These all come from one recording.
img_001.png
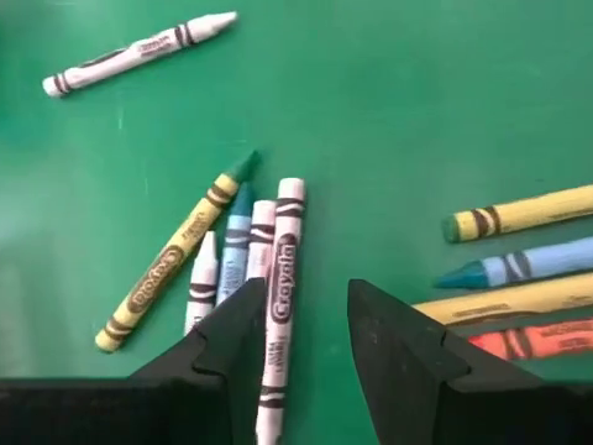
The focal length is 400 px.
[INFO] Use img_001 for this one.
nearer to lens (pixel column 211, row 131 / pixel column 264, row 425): Pixel column 264, row 425.
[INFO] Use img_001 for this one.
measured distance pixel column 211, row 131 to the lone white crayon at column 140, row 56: 48 millimetres.
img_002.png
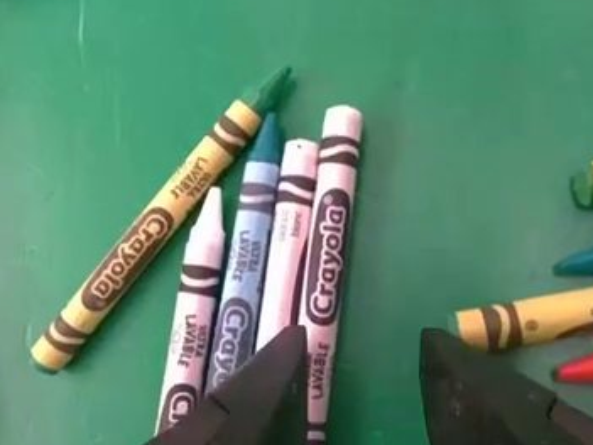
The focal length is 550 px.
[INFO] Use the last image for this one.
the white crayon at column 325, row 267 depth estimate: 116 millimetres.
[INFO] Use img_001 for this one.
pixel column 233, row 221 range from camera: 139 millimetres.
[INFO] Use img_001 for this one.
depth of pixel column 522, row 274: 118 millimetres.
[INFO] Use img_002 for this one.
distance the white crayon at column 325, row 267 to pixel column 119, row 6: 98 millimetres.
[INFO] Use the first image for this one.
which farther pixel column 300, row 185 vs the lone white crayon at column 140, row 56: The lone white crayon at column 140, row 56.
